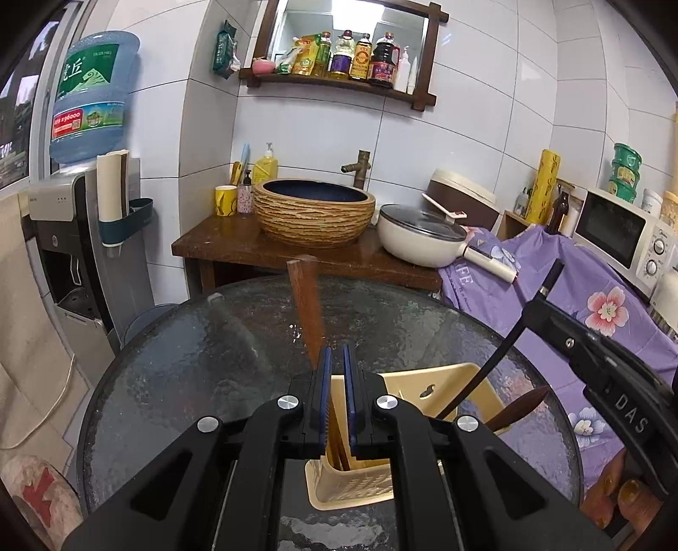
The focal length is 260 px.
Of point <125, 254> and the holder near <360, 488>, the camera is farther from point <125, 254>.
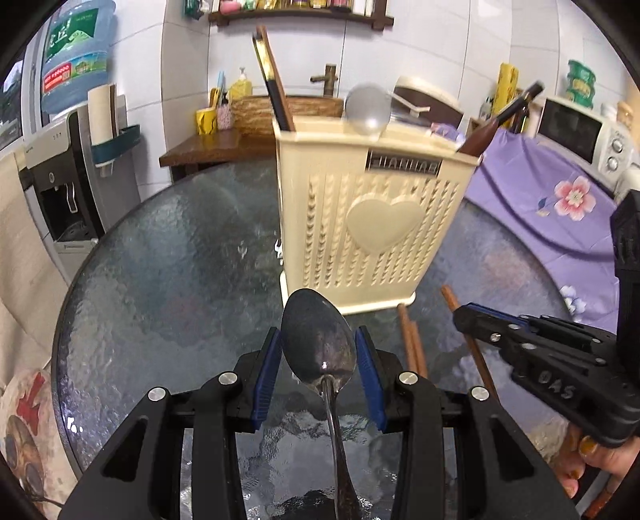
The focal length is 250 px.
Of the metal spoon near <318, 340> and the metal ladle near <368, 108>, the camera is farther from the metal ladle.
